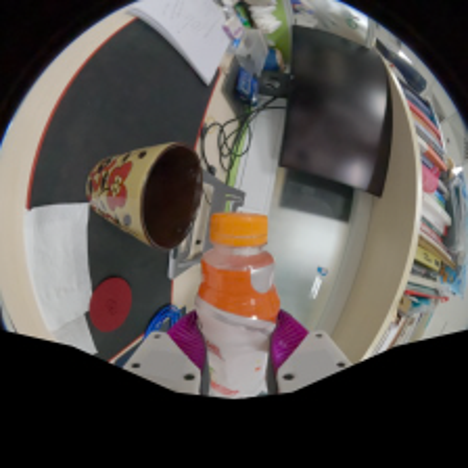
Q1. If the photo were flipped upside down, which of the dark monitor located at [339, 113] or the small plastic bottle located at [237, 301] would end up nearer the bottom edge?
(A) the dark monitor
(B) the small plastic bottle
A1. A

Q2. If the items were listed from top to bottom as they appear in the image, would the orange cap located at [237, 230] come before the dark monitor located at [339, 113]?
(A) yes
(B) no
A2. B

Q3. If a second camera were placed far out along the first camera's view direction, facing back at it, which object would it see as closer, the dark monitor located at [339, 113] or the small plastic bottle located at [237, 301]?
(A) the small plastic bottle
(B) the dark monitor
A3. B

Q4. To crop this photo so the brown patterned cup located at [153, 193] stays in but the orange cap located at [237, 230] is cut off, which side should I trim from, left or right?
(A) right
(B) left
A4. A

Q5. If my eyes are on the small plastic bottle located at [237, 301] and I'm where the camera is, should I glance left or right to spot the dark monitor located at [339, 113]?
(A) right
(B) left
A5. A

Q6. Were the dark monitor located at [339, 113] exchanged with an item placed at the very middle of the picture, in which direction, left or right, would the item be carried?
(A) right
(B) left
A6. A

